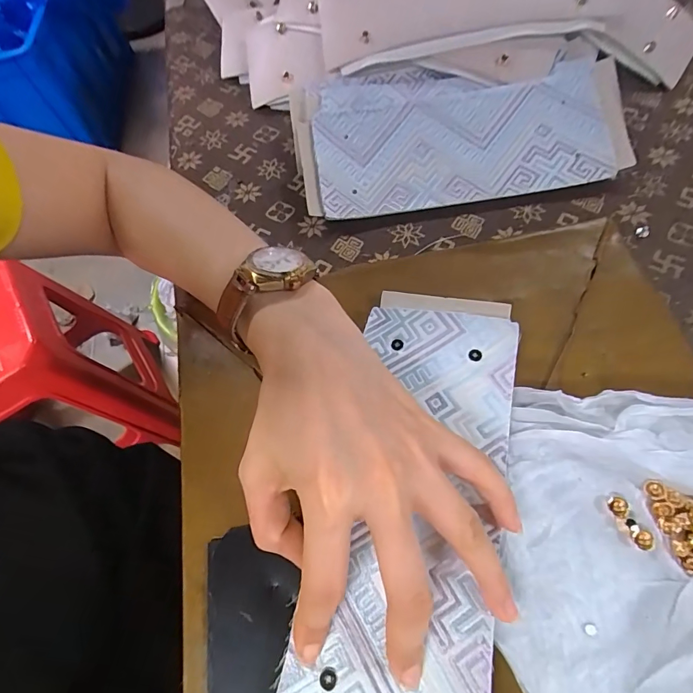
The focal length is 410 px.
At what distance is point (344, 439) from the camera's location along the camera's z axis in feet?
0.574

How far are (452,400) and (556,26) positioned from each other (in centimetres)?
34.5

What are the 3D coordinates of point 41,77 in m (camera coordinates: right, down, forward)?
(-0.895, -0.790, 1.213)

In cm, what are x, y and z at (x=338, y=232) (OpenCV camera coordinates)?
(-0.6, -8.8, 31.8)

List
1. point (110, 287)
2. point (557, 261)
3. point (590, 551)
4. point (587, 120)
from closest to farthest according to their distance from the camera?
point (590, 551)
point (557, 261)
point (587, 120)
point (110, 287)

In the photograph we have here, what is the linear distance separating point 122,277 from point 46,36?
700 millimetres

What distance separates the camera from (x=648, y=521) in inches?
8.35

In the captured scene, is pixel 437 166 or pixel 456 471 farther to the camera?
pixel 437 166

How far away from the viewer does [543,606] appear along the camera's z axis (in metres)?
0.201

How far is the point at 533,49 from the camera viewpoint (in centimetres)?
35.4

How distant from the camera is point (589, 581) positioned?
0.666 ft

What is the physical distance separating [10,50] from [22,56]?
2.7cm

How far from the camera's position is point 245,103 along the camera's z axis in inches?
15.19

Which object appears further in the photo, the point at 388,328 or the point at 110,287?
the point at 110,287

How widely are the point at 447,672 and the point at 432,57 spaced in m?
0.428

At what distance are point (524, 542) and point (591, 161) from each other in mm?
284

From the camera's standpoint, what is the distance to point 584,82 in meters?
0.339

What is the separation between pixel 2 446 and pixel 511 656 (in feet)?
1.275

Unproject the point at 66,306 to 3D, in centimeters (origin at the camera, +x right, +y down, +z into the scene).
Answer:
(-60.1, -8.7, 88.9)

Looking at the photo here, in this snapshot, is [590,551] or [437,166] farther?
[437,166]

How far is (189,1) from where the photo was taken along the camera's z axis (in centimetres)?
45.8

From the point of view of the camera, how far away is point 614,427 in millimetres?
213

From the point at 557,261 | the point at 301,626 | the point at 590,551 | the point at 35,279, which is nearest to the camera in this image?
the point at 301,626
